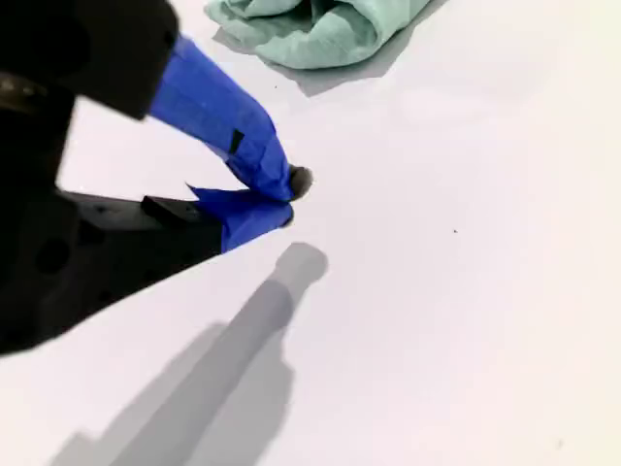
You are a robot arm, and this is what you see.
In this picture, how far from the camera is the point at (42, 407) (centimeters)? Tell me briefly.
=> The point at (42, 407) sits 16.1 cm from the camera.
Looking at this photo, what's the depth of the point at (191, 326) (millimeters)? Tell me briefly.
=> The range from the camera to the point at (191, 326) is 164 mm.
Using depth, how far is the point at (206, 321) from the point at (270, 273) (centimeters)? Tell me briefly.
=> Measured point to point, the point at (206, 321) and the point at (270, 273) are 3.1 cm apart.
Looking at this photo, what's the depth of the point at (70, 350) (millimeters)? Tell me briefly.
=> The camera is separated from the point at (70, 350) by 180 mm.
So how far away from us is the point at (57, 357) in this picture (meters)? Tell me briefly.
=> The point at (57, 357) sits 0.179 m from the camera.
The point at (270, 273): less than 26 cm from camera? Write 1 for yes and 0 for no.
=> 1
